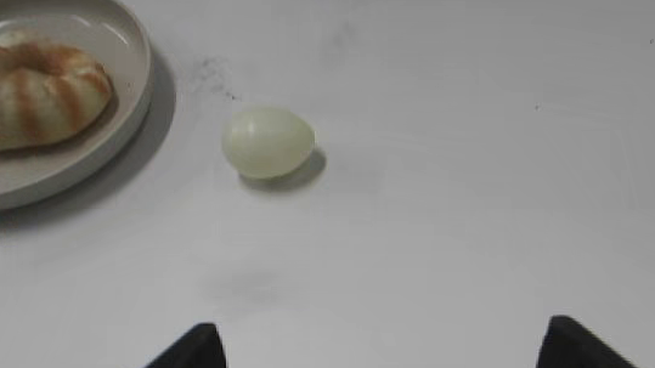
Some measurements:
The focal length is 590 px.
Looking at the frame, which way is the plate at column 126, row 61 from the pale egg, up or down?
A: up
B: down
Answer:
A
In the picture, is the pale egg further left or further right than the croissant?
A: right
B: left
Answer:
A
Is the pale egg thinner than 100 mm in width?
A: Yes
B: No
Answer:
A
